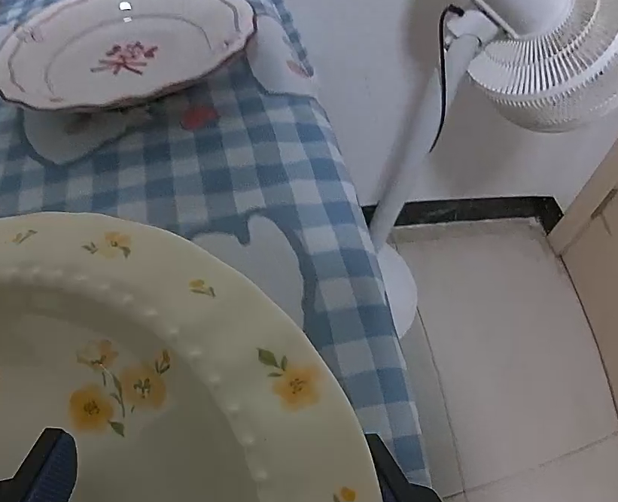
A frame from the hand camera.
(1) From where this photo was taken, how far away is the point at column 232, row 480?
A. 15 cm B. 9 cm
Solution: B
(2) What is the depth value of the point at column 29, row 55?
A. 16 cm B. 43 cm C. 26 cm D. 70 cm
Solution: C
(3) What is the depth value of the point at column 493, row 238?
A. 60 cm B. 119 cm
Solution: B
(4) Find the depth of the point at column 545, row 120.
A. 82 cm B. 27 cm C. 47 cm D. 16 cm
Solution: C
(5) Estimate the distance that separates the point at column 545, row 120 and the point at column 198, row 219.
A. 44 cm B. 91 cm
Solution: A
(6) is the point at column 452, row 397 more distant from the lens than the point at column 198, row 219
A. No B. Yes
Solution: B
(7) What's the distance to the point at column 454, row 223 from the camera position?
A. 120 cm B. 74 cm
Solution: A
